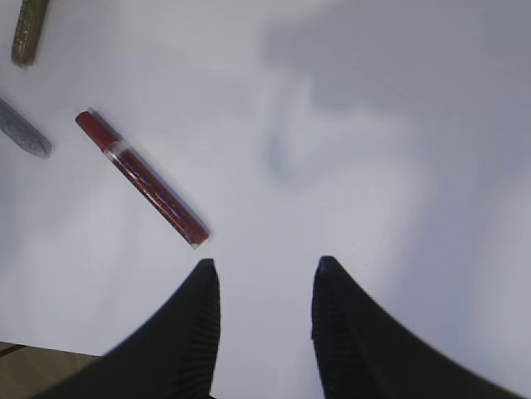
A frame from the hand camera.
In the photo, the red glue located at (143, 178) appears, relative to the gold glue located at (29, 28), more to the right.
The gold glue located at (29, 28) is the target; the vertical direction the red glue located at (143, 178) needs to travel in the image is up.
